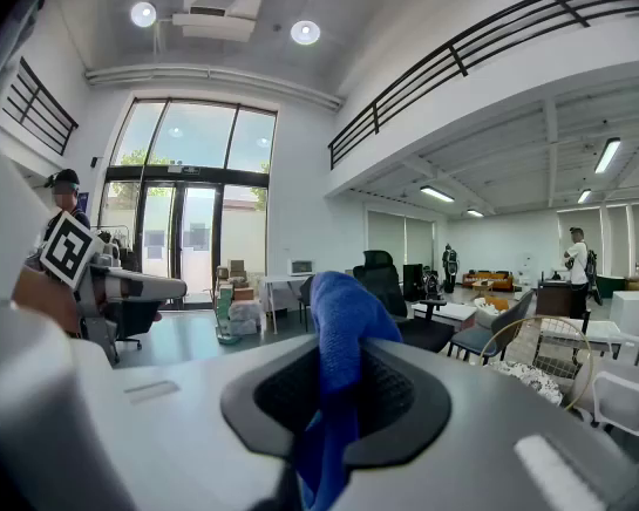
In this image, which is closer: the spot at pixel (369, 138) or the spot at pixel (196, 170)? spot at pixel (369, 138)
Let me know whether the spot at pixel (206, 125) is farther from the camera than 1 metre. yes
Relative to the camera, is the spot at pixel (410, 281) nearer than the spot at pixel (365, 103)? no
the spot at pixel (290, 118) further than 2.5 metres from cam yes
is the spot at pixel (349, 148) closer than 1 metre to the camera no
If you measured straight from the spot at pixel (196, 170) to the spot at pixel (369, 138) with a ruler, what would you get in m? 3.22
